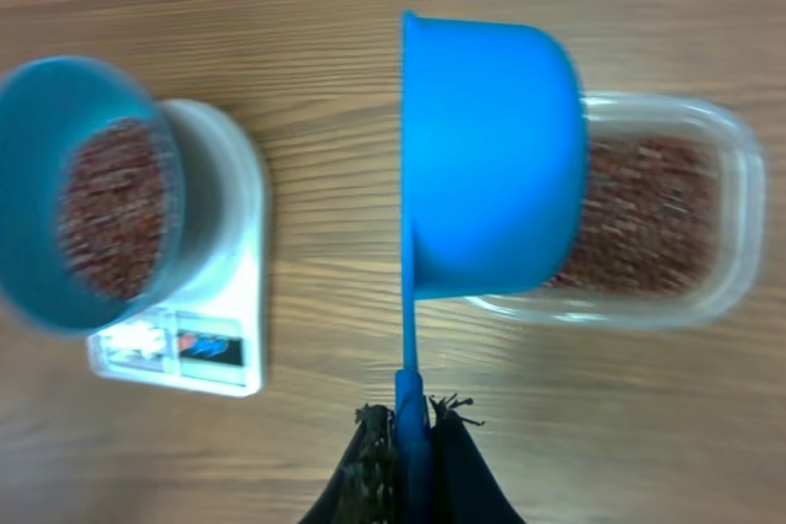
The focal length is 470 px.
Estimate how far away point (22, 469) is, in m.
0.44
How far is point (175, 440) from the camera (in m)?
0.40
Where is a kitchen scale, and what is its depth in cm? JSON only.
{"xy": [189, 347], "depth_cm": 36.7}
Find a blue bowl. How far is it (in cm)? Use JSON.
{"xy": [63, 95], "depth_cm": 31.4}
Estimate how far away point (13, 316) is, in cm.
43.2
